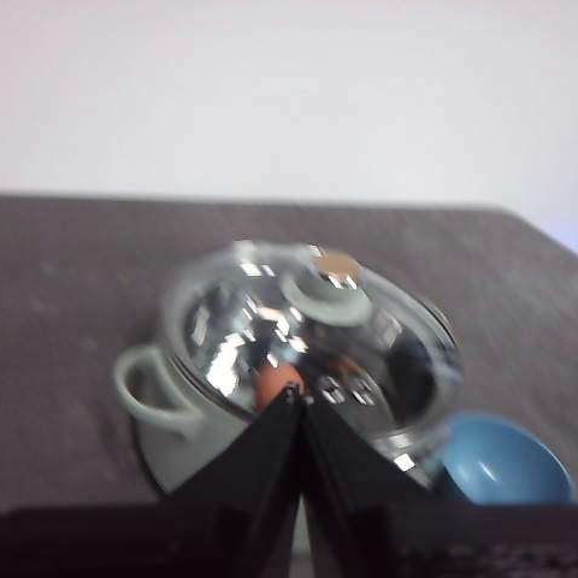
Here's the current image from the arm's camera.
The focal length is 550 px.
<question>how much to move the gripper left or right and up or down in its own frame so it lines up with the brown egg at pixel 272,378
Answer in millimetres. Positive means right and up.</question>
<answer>(-22, -158)</answer>
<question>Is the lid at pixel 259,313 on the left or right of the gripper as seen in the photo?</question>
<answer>left</answer>
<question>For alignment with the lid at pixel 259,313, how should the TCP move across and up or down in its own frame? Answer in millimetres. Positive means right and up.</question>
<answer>(-36, -120)</answer>
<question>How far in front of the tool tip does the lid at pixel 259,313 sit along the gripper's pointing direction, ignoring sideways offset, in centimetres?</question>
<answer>33.6</answer>
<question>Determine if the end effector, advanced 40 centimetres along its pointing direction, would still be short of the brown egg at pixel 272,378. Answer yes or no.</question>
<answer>no</answer>
